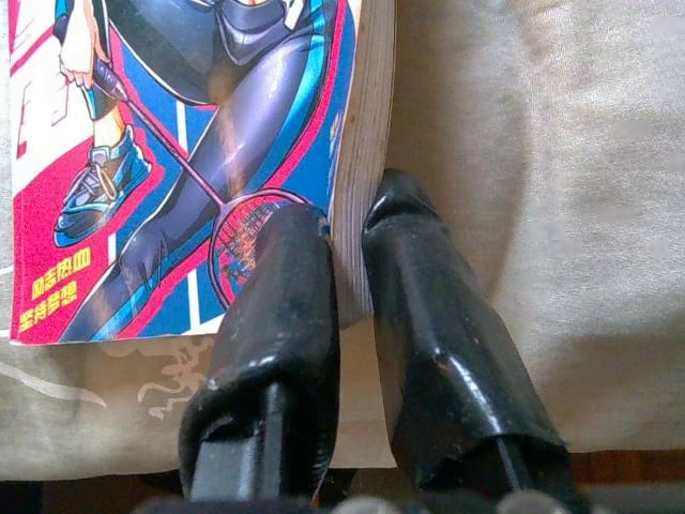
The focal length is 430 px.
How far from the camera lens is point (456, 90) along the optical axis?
0.112 meters

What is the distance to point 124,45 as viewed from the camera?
0.136 meters

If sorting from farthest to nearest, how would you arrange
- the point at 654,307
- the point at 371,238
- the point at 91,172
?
the point at 91,172 > the point at 654,307 > the point at 371,238

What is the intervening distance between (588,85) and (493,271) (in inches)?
2.00

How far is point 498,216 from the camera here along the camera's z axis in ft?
0.374

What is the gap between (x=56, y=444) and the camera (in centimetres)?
16.9

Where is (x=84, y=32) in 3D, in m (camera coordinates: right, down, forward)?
(-0.085, -0.074, 0.143)

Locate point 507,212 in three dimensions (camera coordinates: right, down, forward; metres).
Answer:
(0.045, -0.011, 0.114)

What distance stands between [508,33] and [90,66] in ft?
0.428

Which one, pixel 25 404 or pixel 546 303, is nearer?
pixel 546 303

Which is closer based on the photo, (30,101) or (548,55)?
(548,55)

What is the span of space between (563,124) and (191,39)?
10.6 cm

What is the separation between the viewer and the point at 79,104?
0.473ft

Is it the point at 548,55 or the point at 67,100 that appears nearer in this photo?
the point at 548,55

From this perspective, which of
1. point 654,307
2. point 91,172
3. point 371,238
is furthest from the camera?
point 91,172

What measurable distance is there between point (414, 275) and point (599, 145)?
0.069m

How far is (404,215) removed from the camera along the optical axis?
8.3 cm

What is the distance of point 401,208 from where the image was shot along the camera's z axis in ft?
0.275

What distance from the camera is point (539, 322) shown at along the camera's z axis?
0.113 meters

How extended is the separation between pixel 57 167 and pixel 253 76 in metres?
0.083

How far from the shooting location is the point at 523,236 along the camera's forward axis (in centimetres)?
11.3

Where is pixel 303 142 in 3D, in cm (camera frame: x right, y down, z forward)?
(-0.9, -2.8, 10.8)

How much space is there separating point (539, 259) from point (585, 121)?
3.5cm
